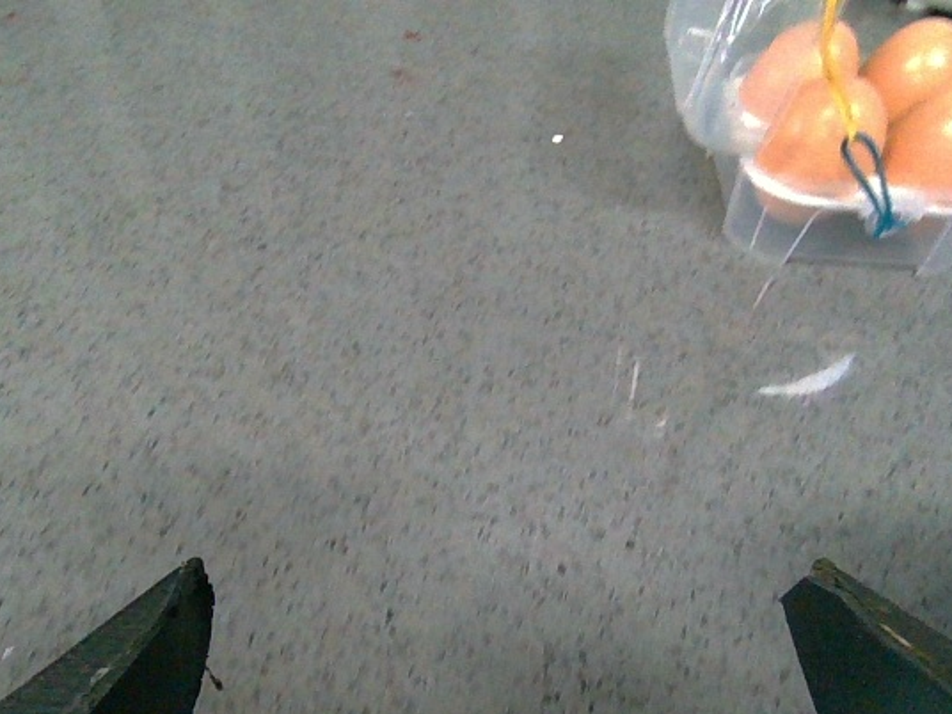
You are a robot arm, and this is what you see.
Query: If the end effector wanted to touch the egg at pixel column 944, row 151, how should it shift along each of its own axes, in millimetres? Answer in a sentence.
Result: Relative to the jaws and in their own frame, the egg at pixel column 944, row 151 is 168 millimeters right, 33 millimeters up and 183 millimeters forward.
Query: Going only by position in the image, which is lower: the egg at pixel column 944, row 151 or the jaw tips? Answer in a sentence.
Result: The jaw tips are lower in the image.
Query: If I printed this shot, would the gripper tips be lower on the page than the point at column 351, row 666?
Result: No.
